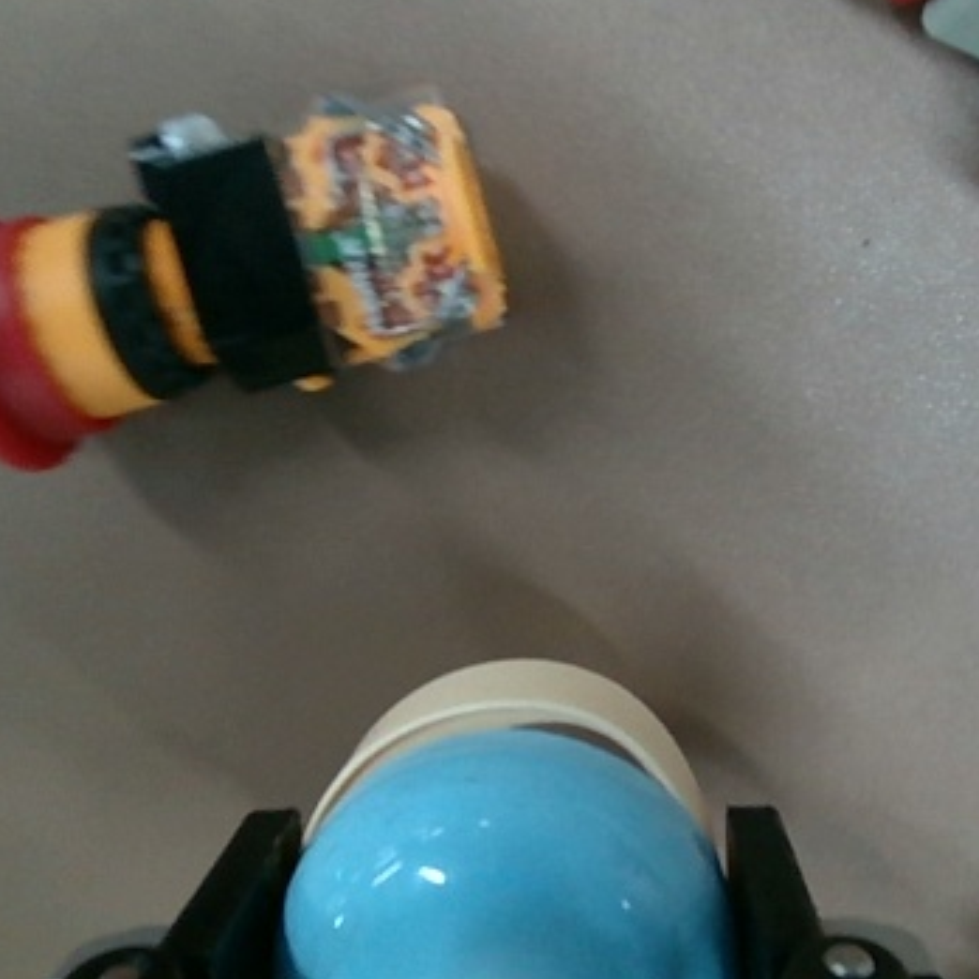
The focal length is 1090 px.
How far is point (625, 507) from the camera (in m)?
0.175
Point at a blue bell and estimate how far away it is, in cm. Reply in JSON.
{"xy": [507, 901], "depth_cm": 11.8}
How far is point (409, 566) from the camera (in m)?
0.180
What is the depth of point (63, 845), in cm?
19.6
